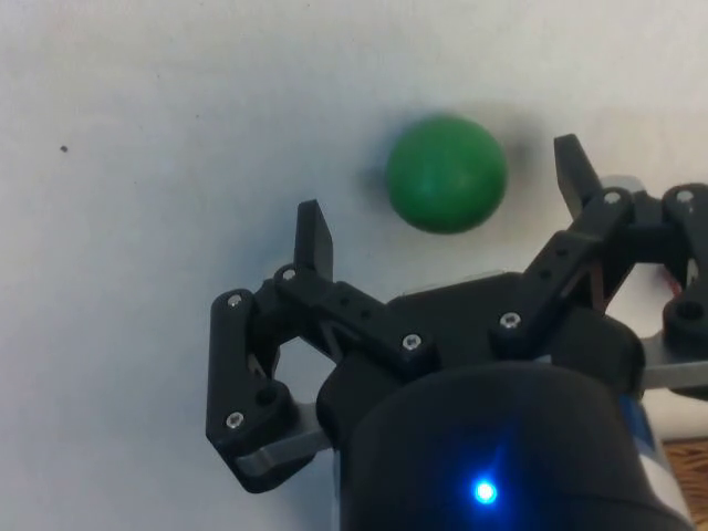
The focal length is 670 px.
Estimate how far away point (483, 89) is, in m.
0.249
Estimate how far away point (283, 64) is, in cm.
24.5
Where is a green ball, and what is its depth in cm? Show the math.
Pixel: (446, 170)
Opposite edges: (386, 174), (506, 174)
Size in pixels = 506 - 386 = 120 px
Physical size ≈ 4.2 cm
Distance = focal length * physical size / size in pixels = 670 * 4.2 / 120 = 23.4 cm
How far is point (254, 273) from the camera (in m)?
0.307
